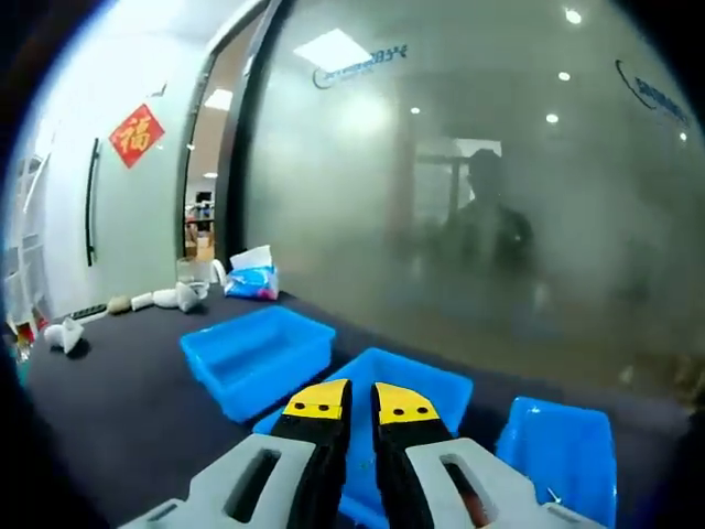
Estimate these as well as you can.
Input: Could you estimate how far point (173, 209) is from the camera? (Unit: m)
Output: 1.089 metres.
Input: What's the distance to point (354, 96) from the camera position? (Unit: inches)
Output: 14.2 inches.
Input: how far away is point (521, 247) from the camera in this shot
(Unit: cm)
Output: 26.2 centimetres.
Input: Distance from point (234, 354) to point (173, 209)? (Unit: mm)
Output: 1431 millimetres.
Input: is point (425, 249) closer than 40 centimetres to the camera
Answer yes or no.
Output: Yes.
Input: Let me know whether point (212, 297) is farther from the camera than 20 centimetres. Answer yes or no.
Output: Yes.
